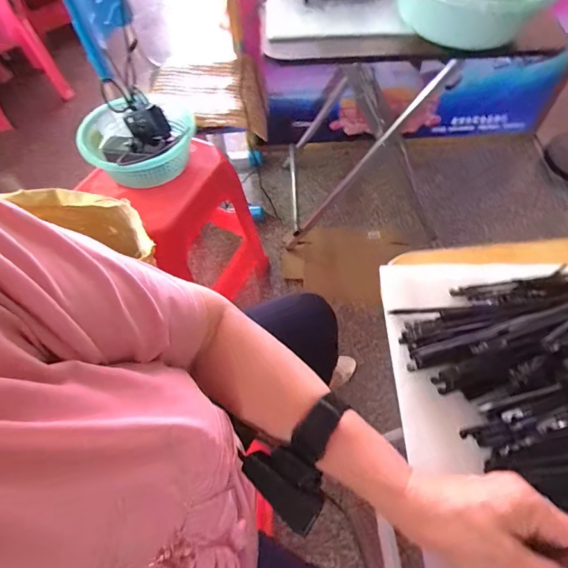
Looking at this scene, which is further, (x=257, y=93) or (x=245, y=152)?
(x=245, y=152)

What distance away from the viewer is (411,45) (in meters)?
0.731

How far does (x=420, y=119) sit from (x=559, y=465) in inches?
57.84

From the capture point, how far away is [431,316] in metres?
0.403

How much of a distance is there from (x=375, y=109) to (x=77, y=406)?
1.495m

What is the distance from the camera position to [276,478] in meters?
0.308

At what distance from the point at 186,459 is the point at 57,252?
142mm

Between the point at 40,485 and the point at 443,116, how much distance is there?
5.472ft

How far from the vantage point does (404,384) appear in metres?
0.373

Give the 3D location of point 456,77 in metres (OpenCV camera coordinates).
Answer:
(0.584, -0.699, 1.339)

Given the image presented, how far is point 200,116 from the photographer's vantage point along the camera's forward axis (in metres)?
1.065

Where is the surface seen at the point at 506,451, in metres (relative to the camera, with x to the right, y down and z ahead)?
(0.178, 0.134, 0.316)

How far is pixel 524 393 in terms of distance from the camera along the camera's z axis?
0.331 meters

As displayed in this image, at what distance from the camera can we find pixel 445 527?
0.852 feet

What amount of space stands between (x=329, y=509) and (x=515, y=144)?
56.10 inches

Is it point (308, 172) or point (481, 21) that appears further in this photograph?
point (308, 172)

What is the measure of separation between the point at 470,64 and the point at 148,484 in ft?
5.075

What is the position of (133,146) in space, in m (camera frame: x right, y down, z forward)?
(-0.336, -0.307, 0.885)

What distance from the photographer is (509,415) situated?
0.319 m

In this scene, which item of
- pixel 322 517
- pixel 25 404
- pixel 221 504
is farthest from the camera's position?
pixel 322 517

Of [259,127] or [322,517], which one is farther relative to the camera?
[259,127]

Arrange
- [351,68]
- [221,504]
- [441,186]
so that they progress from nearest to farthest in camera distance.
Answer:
[221,504]
[351,68]
[441,186]

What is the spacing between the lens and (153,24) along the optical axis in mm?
2108
